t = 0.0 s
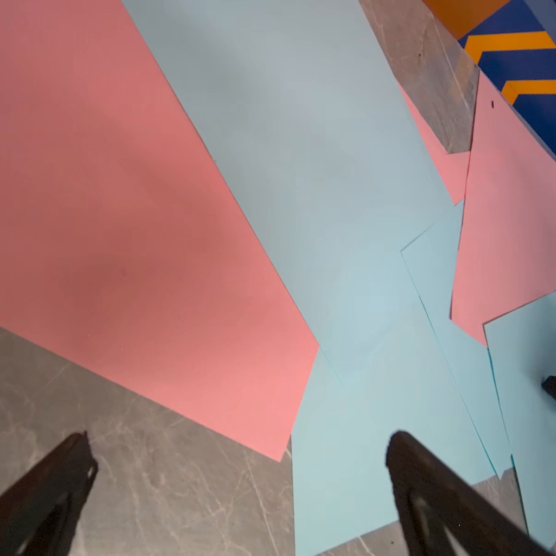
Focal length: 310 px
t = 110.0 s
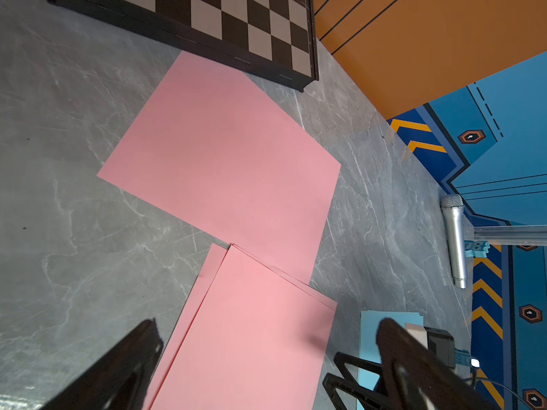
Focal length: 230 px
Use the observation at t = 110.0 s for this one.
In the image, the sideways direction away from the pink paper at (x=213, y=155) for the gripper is right.
